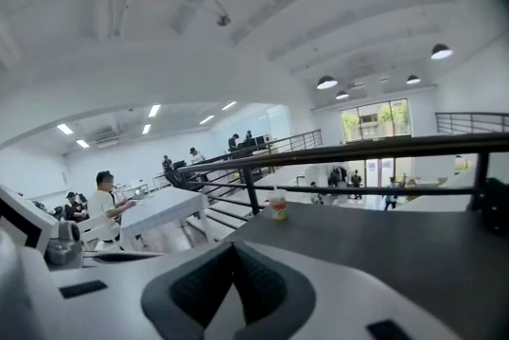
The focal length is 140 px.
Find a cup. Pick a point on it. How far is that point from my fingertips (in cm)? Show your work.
Where the fingertips would meet: at (225, 237), depth ≈ 10.7 cm
Cup: at (276, 197), depth ≈ 63.0 cm
Forward = object depth − fingertip depth = 63.0 − 10.7 = 52.3 cm
Right of the fingertips ≈ 19.8 cm
Down from the fingertips ≈ 7.2 cm
Total distance = √(forward² + right² + down²) = √(52.3² + 19.8² + 7.2²) = 56.4 cm
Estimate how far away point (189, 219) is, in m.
2.399
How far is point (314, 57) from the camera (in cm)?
348.6
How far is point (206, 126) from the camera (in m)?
6.420
